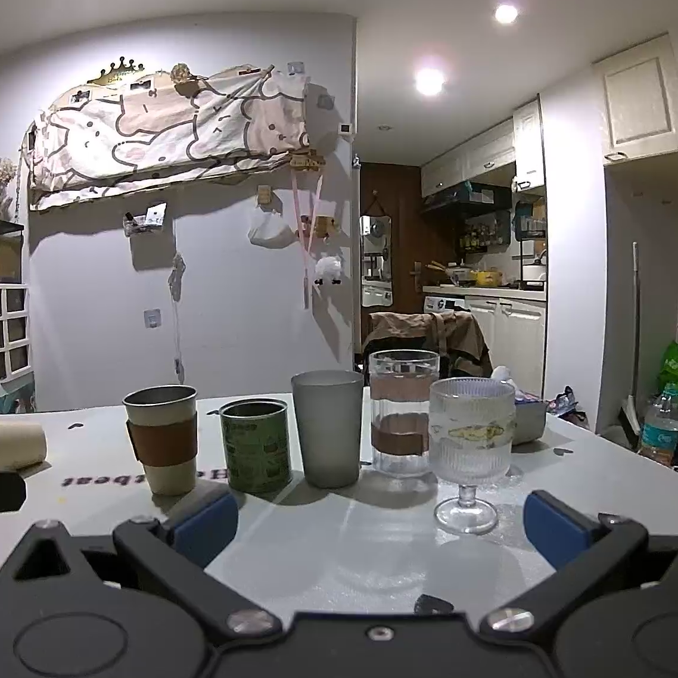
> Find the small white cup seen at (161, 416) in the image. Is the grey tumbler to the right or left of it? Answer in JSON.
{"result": "right"}
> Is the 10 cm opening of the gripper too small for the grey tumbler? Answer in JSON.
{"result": false}
